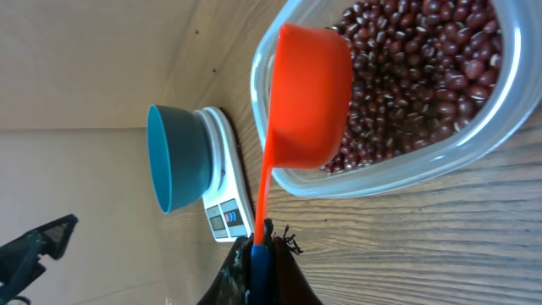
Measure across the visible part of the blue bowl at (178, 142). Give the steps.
Actual span ~ 13.8 cm
Edges: (174, 107), (185, 204)
Span in the image = sqrt((185 - 174)**2 + (204 - 107)**2) = 98 px
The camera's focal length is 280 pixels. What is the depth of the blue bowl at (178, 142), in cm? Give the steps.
Distance from the camera = focal length * actual span / span in the image = 280 * 13.8 / 98 = 39.4 cm
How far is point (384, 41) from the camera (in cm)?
15.2
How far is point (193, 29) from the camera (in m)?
0.537
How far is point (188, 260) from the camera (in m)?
0.724
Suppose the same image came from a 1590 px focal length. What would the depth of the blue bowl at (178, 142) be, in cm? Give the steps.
Distance from the camera = focal length * actual span / span in the image = 1590 * 13.8 / 98 = 223.9 cm
